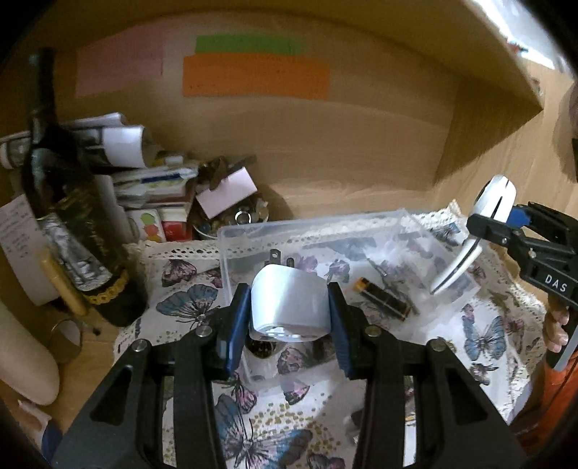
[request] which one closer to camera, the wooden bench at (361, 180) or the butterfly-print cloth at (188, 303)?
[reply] The butterfly-print cloth
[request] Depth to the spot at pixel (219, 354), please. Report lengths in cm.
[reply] 6.8cm
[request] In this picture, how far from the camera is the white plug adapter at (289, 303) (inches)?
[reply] 3.6in
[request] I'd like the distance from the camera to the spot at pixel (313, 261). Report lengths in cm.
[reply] 30.0cm
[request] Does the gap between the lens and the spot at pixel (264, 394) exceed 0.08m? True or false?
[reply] True
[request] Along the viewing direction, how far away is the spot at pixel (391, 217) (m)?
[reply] 0.294m
